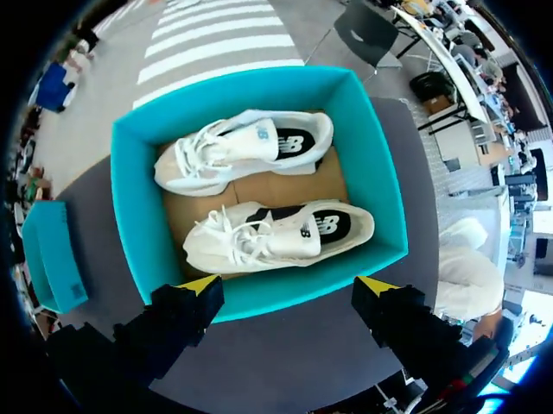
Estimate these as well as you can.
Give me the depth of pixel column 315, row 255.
22.7 cm.
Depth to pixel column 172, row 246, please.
About 28.1 cm.
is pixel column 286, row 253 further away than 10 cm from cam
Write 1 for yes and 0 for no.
1
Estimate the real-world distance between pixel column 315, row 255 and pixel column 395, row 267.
My estimate is 28.9 cm.
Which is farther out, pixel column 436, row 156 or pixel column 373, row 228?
Pixel column 436, row 156 is deeper.
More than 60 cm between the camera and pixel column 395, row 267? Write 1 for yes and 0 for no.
0
